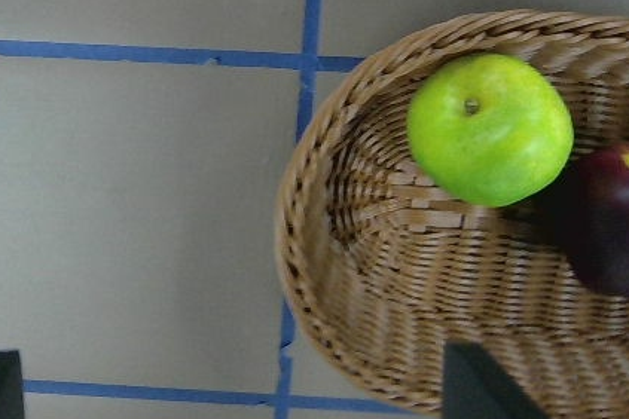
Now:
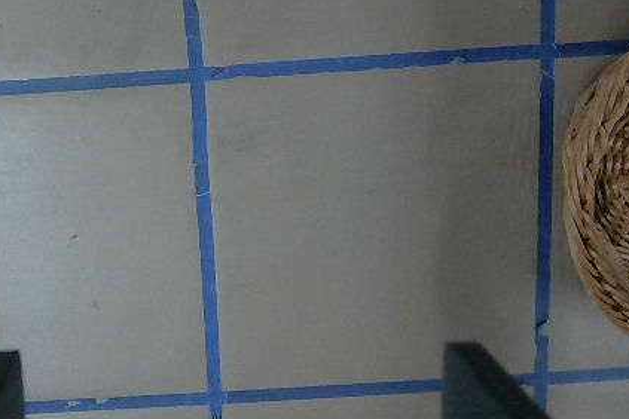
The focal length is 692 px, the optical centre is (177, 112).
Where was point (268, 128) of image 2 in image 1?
[8, 111]
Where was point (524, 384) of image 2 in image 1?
[264, 404]
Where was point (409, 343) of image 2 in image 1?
[146, 349]
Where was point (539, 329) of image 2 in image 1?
[283, 350]
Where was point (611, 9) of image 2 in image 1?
[381, 24]
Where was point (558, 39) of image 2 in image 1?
[321, 51]
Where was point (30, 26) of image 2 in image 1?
out of view
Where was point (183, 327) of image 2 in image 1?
out of view
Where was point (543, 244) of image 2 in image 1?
hidden
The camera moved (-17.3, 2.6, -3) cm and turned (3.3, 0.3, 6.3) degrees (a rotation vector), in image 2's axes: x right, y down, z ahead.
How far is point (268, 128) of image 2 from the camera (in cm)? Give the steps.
Same point in image 1: (8, 111)
Lens distortion: small
With the camera's turn undone = (8, 111) rotated by (-3.3, -0.3, -6.3) degrees = (7, 170)
Shift in x = 7 - 268 = -261 px
Pixels from centre = 7 - 177 = -170 px
Depth = (focal length * move right - pixels from centre * move ahead) / shift = (692 * (-17.3) - (-170) * (-3)) / (-261) = (-11971.6 - 510) / (-261) = -12481.6 / (-261) = 47.8 cm
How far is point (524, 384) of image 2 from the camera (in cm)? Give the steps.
Same point in image 1: (264, 404)
Lens distortion: small
With the camera's turn undone = (264, 404) rotated by (-3.3, -0.3, -6.3) degrees = (297, 440)
Shift in x = 297 - 524 = -227 px
Pixels from centre = 297 - 177 = 120 px
Depth = (focal length * move right - pixels from centre * move ahead) / shift = (692 * (-17.3) - 120 * (-3)) / (-227) = (-11971.6 - (-360)) / (-227) = -11611.6 / (-227) = 51.2 cm
